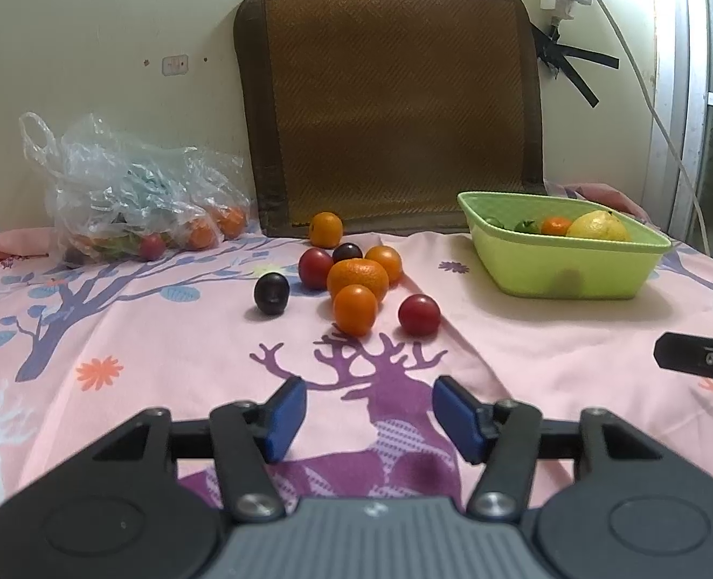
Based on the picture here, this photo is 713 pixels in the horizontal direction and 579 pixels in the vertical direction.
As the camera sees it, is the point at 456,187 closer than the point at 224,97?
No

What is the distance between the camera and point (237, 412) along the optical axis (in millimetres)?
96

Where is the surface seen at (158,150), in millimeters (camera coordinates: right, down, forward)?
(-233, -162, 410)

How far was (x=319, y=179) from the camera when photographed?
0.465m

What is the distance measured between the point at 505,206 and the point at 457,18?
248mm

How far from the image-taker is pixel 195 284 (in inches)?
12.27

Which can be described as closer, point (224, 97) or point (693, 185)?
point (224, 97)

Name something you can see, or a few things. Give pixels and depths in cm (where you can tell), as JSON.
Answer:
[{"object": "green basket", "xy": [570, 272], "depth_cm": 26.0}, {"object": "clear plastic bag", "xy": [133, 202]}, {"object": "yellow fruit", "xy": [597, 227], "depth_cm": 28.2}, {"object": "brown woven cushion", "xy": [393, 99], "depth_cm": 43.5}, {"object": "white cable", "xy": [651, 99]}]

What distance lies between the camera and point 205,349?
22.5 centimetres

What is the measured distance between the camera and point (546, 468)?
136 millimetres

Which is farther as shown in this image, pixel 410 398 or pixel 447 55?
pixel 447 55

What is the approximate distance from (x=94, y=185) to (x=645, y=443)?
45.9 centimetres

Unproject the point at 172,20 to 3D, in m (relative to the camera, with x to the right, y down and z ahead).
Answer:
(-0.223, -0.319, 0.361)

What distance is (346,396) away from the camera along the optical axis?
19.0 cm

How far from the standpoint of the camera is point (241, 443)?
78mm

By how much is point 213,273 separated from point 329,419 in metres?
0.205

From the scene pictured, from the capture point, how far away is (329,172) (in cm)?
46.2

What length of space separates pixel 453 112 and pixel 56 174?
0.483 m
